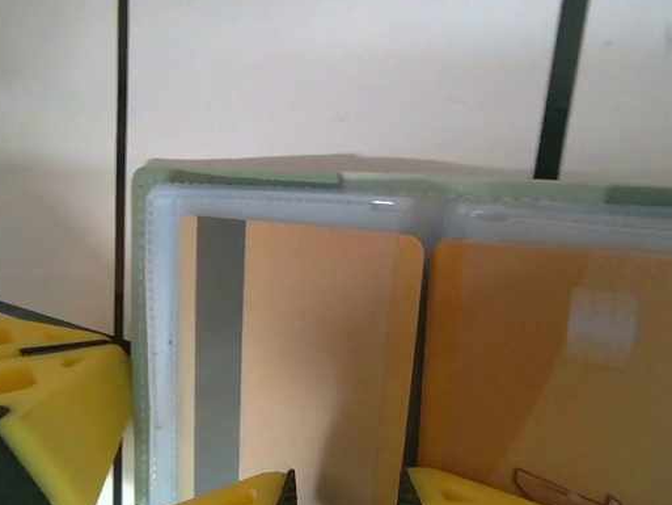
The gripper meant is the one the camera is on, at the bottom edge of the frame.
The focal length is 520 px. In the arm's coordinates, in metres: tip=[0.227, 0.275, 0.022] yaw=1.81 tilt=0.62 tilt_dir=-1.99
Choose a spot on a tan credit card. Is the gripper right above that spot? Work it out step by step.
Tan credit card: pixel (591, 378)
Spot straight below the gripper: (352, 493)
Error right in the picture ≈ 0.038 m
Error up in the picture ≈ 0.025 m
Picture right, in the arm's axes = (cos(yaw), sin(yaw)) = (cos(1.81), sin(1.81)) = (-0.237, 0.972)
Picture up, in the arm's axes = (-sin(yaw), cos(yaw)) = (-0.972, -0.237)
Move = error right * picture right + error up * picture up = 0.038 * (-0.237, 0.972) + 0.025 * (-0.972, -0.237) = (-0.033, 0.031) m
New position = tip + move = (0.227, 0.275) + (-0.033, 0.031) = (0.194, 0.306) m
Distance to move = sqrt((-0.033)^2 + 0.031^2) = 0.045 m
Lined up (within 0.02 m)? 0.045 >= 0.02, so no
